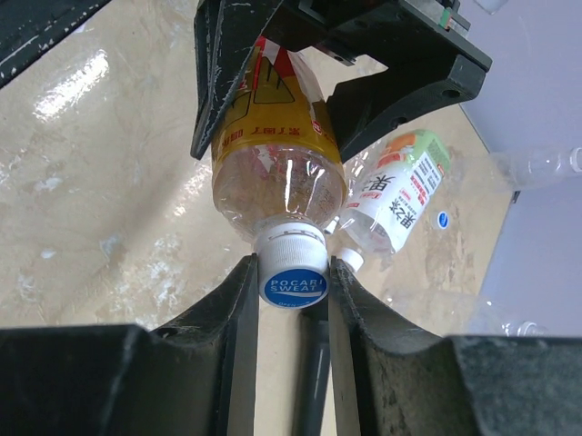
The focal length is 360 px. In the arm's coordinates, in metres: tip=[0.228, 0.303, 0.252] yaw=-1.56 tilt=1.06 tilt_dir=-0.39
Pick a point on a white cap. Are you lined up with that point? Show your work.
White cap: at (292, 252)
Where the gripper would land, going straight down: (294, 266)
Gap right in the image ~ -0.010 m
Gap up in the image ~ 0.006 m
Image right, in the arm's axes = (cos(yaw), sin(yaw)) = (cos(-1.56), sin(-1.56)) = (0.011, -1.000)
Image up, in the arm's axes = (-sin(yaw), cos(yaw)) = (1.000, 0.011)
Move = gap right * image right + gap up * image up = -0.010 * (0.011, -1.000) + 0.006 * (1.000, 0.011) = (0.006, 0.010) m
New position = tip + move = (0.228, 0.303) + (0.006, 0.010) = (0.234, 0.313) m
Distance to move = sqrt(0.006**2 + 0.010**2) = 0.012 m
Lined up (within 0.02 m)? 0.012 < 0.02, so yes
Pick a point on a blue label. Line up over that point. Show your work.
Blue label: at (294, 288)
Where the gripper would land, going straight down: (294, 266)
Gap right in the image ~ -0.006 m
Gap up in the image ~ -0.008 m
Image right, in the arm's axes = (cos(yaw), sin(yaw)) = (cos(-1.56), sin(-1.56)) = (0.011, -1.000)
Image up, in the arm's axes = (-sin(yaw), cos(yaw)) = (1.000, 0.011)
Move = gap right * image right + gap up * image up = -0.006 * (0.011, -1.000) + (-0.008) * (1.000, 0.011) = (-0.008, 0.006) m
New position = tip + move = (0.228, 0.303) + (-0.008, 0.006) = (0.220, 0.309) m
Distance to move = sqrt((-0.008)**2 + 0.006**2) = 0.010 m
Lined up before the move (within 0.02 m)? 0.010 < 0.02, so yes
